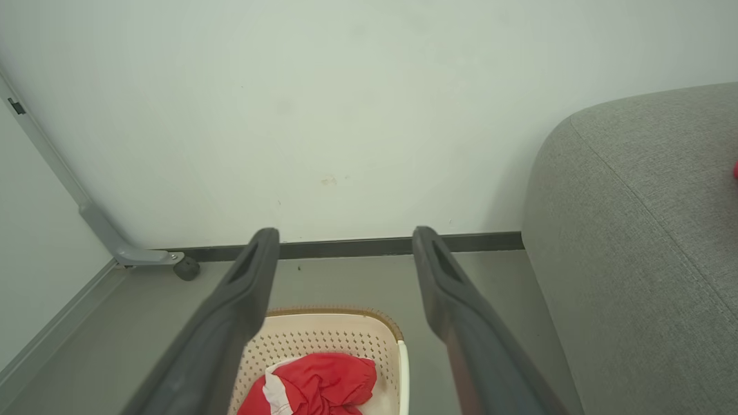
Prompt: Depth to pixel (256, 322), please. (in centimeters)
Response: 8.9

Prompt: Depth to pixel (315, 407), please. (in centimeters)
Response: 47.4

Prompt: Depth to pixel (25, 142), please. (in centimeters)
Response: 67.7

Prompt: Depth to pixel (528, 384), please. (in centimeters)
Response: 6.0

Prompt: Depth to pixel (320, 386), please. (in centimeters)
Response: 48.8

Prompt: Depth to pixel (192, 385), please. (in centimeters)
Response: 6.0

